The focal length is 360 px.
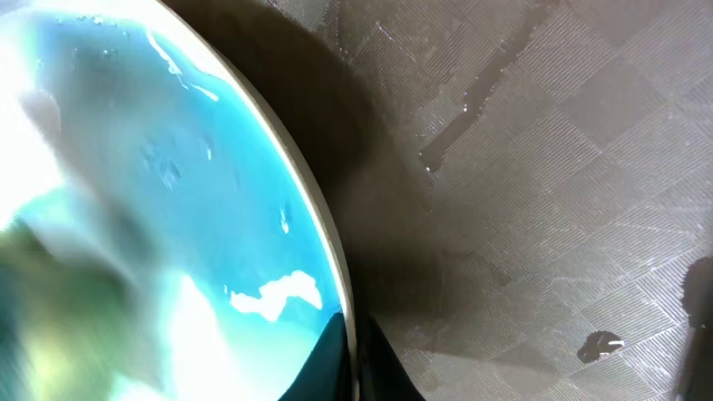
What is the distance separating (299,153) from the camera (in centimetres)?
9.7

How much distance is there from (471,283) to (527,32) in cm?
5.8

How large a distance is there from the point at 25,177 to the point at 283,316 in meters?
0.110

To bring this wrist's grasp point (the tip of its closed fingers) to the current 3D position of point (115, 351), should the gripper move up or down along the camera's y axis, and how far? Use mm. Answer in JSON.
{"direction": "down", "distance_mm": 23}

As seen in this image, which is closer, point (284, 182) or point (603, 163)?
point (603, 163)

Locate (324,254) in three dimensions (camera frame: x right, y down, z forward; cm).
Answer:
(-0.8, 1.5, 9.7)

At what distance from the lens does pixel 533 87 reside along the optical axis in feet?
0.246

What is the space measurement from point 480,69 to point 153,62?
87 mm

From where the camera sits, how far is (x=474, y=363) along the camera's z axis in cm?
9.7

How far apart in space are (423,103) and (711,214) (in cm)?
6.1

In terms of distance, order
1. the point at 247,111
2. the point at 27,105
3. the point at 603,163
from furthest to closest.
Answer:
the point at 27,105
the point at 247,111
the point at 603,163

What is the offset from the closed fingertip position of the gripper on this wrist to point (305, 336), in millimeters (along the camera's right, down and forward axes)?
(-14, 6, 11)

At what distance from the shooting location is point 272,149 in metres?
0.095

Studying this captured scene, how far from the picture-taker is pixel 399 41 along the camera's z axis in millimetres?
81

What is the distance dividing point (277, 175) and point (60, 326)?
116 millimetres

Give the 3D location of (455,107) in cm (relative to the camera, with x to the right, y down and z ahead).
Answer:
(2.3, -2.1, 8.1)

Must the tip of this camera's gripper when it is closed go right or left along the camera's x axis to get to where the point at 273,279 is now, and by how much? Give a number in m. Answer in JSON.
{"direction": "left", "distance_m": 0.023}

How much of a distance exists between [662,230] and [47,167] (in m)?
0.181

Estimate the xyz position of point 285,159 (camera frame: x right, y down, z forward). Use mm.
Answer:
(-18, -10, 94)

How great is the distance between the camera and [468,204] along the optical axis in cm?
8.6

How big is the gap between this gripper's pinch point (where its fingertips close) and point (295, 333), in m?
0.021

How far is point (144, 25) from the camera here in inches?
3.84

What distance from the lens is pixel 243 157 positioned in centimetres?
9.9

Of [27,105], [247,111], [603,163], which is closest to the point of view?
[603,163]

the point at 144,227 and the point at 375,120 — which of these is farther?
the point at 144,227

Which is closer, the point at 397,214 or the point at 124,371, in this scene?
the point at 397,214

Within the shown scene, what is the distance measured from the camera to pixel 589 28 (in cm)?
6.9
